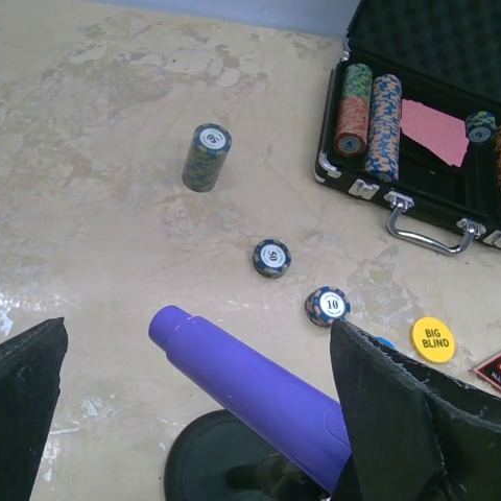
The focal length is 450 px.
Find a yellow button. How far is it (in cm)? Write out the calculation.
Position in the image: (431, 334)
Opposite edges: (415, 322), (451, 357)
Size in the image = √((451 − 415)² + (357 − 322)²) = 50 px
Physical size ≈ 5.1 cm
Depth = focal length × physical size ÷ size in the image = 450 × 5.1 ÷ 50 = 45.9 cm
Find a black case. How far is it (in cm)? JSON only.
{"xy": [480, 54], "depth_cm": 60.5}
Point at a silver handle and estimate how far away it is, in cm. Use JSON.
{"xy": [401, 203], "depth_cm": 51.6}
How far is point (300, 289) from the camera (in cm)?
47.1
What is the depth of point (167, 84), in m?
0.56
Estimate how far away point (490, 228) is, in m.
0.53
